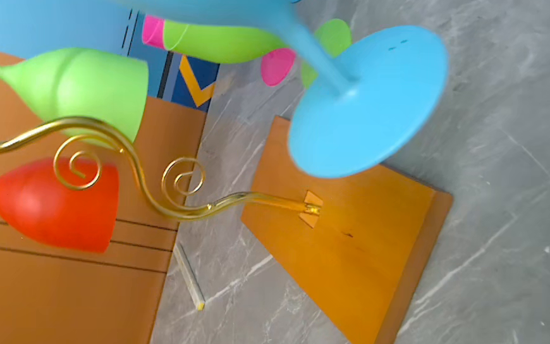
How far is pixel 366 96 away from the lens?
0.186m

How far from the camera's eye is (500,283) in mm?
288

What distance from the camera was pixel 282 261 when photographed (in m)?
0.419

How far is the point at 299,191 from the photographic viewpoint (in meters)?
0.418

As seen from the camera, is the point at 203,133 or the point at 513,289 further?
the point at 203,133

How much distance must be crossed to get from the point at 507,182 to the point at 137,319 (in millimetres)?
633

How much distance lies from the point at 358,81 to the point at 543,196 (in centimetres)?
14.6

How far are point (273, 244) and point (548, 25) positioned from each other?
10.52 inches

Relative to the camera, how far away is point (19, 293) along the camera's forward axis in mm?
624

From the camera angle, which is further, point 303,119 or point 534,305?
point 534,305

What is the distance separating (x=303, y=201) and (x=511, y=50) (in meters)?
0.191

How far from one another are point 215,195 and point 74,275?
281mm

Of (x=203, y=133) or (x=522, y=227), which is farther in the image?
(x=203, y=133)

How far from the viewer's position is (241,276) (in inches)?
20.22

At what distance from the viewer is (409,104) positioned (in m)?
0.169

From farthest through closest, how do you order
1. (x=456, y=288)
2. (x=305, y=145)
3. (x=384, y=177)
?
1. (x=384, y=177)
2. (x=456, y=288)
3. (x=305, y=145)

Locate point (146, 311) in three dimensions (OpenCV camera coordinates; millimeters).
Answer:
(-232, 230, 745)

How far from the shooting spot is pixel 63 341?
0.677m

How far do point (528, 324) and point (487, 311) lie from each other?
21mm

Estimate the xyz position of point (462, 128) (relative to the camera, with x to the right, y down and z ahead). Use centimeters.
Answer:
(12.2, -2.9, 32.2)

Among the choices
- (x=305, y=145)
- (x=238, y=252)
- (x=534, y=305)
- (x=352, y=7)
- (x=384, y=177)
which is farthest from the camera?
(x=238, y=252)

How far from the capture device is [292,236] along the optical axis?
41.5 centimetres

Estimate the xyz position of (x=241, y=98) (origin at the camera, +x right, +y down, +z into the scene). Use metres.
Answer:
(-0.052, -0.097, 0.599)
